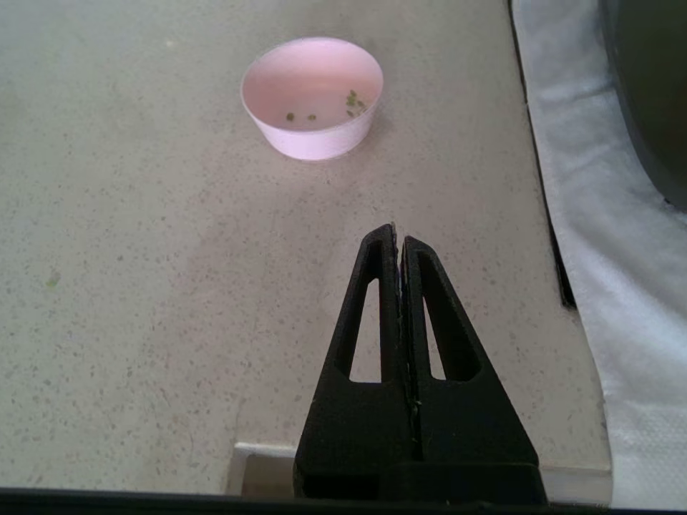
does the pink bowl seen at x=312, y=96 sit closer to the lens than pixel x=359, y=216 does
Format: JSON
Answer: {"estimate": false}
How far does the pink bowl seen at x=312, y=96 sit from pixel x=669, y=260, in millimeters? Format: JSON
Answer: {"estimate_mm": 335}
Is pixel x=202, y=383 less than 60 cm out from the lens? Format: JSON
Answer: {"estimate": true}
